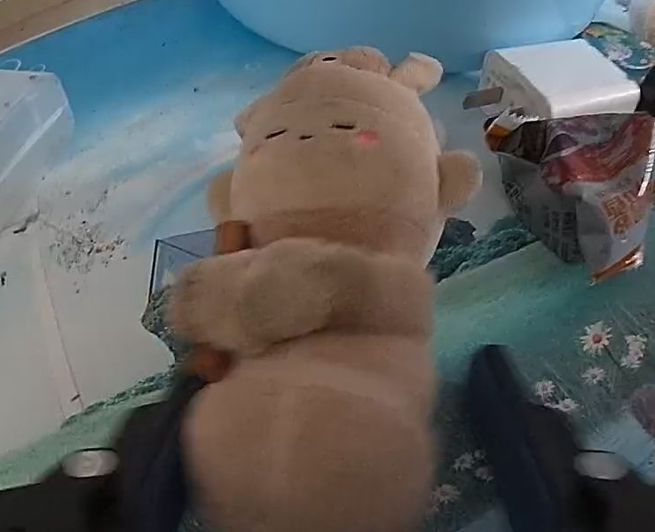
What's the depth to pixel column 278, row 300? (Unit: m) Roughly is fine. 0.09 meters
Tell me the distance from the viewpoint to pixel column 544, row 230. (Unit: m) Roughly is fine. 0.15 meters
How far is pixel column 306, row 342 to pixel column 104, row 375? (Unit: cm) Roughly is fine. 7 centimeters
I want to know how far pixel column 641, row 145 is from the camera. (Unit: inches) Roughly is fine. 5 inches
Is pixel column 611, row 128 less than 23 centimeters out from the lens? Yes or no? yes
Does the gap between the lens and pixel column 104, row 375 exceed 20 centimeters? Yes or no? no
